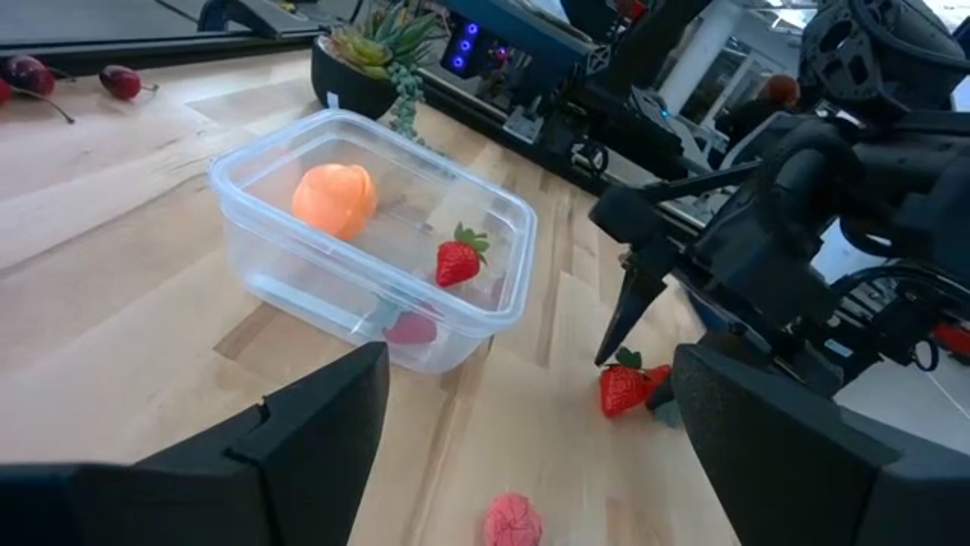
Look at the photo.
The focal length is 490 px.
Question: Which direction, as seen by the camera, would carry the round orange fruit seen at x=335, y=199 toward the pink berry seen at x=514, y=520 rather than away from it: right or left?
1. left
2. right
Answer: 2

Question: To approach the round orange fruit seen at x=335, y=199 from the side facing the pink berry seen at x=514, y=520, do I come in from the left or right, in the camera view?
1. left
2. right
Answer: 2

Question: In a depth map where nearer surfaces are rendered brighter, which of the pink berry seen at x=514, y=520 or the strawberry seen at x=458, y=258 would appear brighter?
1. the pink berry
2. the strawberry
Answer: 1

